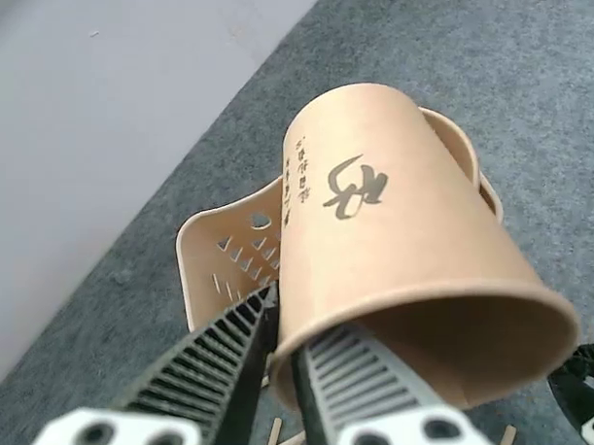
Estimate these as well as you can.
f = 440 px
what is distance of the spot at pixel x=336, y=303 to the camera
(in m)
Its depth is about 0.095m.
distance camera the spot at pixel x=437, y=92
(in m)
The spot at pixel x=437, y=92 sits about 0.404m away.
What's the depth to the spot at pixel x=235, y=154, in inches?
Depth: 18.1in.
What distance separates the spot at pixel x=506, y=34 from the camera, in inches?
Approximately 16.4in.
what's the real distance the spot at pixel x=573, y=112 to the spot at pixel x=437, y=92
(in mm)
It's about 109mm.
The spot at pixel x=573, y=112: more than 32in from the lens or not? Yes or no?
no
